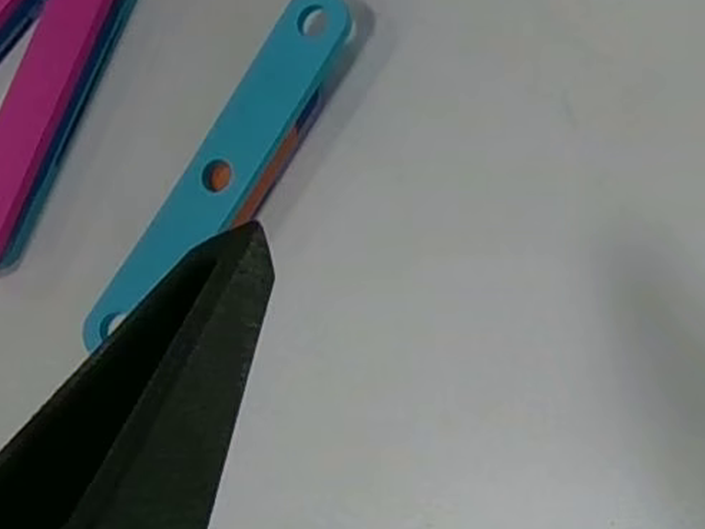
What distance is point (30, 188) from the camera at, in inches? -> 12 in
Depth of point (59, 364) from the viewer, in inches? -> 12 in
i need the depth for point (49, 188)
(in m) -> 0.31 m
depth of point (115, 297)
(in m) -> 0.27 m
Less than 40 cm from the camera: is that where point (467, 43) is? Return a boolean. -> True
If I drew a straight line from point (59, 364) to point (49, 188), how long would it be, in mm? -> 55 mm
